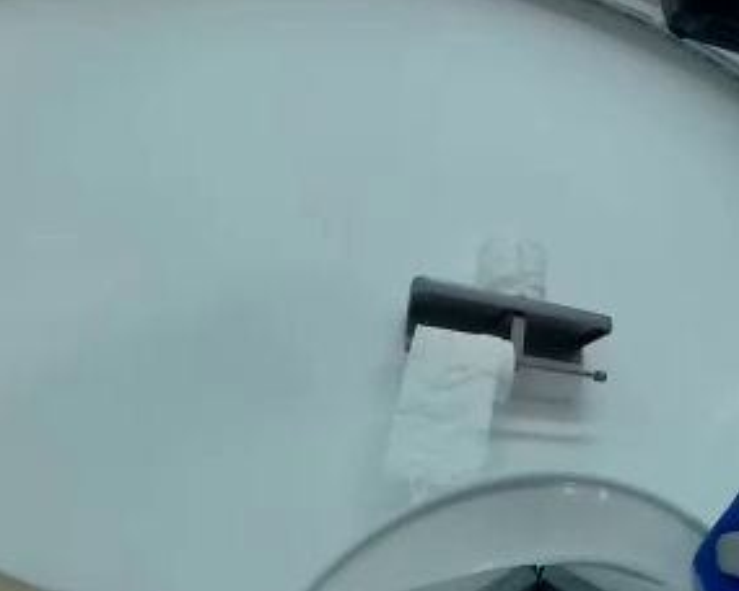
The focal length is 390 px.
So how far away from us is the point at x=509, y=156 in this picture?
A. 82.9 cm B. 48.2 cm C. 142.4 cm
A
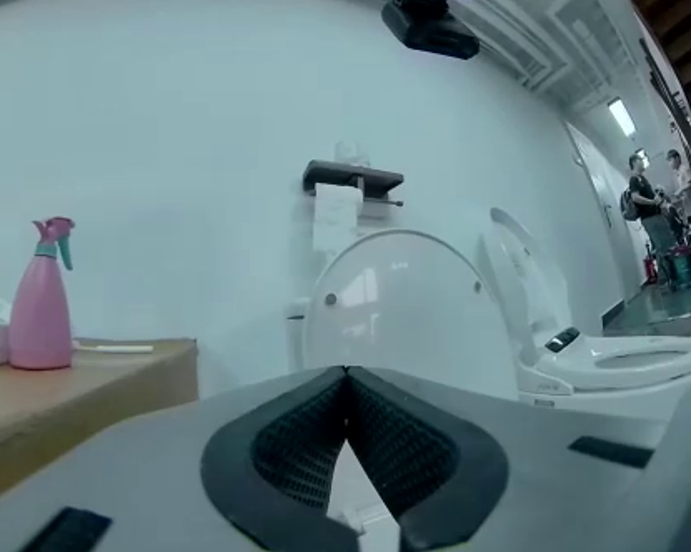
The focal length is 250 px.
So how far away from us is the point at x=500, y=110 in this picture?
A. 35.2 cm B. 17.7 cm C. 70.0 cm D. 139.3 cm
D
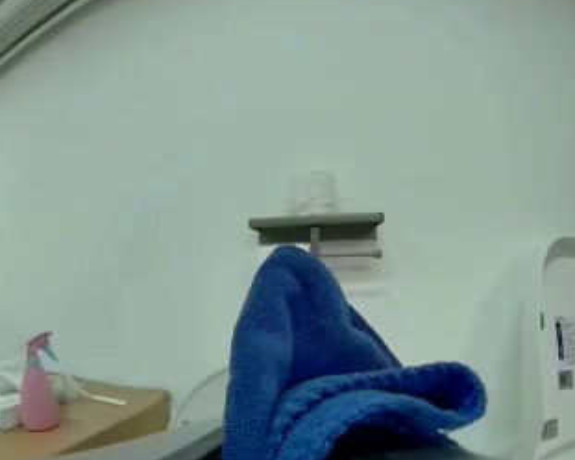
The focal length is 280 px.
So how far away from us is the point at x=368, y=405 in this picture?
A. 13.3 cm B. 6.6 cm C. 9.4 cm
B
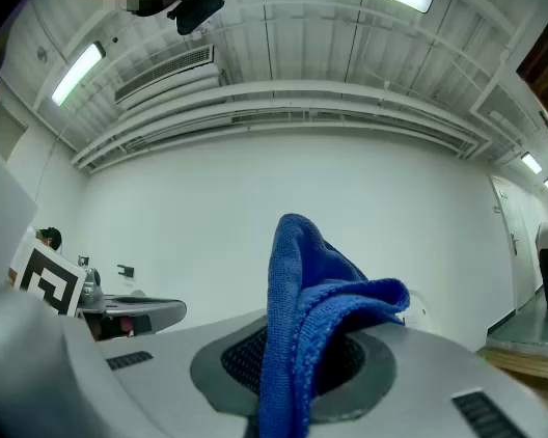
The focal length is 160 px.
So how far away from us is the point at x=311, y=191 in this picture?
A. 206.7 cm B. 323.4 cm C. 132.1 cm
C
